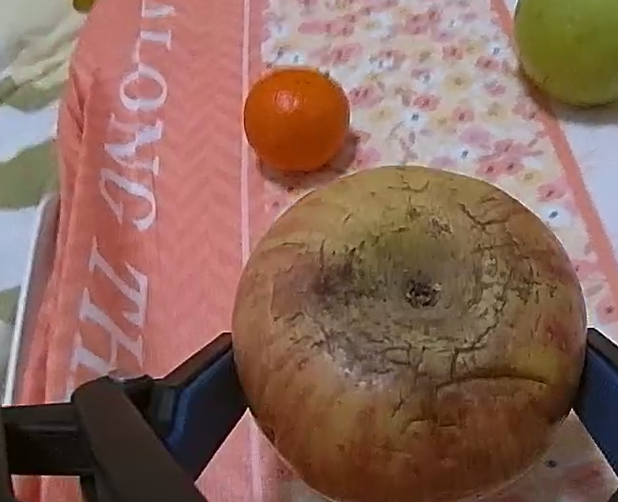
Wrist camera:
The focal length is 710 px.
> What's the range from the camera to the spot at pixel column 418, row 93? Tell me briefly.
It's 266 millimeters away.
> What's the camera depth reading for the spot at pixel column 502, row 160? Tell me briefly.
Somewhere near 240 millimeters.
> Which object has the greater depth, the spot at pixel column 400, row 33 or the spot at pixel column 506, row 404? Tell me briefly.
The spot at pixel column 400, row 33 is more distant.
